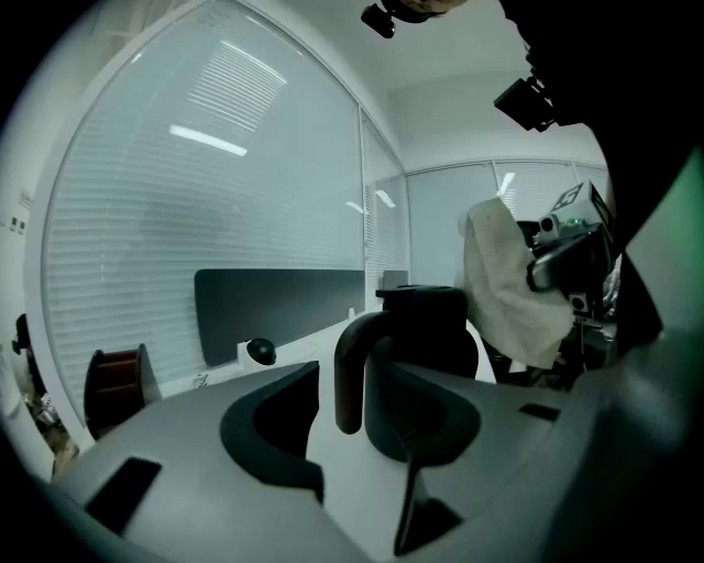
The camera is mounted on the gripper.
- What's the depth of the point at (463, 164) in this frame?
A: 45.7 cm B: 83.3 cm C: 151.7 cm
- C
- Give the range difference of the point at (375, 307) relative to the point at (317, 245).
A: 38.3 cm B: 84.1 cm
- A
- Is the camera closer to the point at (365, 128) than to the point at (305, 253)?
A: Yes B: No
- B
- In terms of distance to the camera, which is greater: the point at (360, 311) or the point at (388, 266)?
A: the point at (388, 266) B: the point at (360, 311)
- A
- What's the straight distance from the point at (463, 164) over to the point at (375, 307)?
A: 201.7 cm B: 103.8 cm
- A
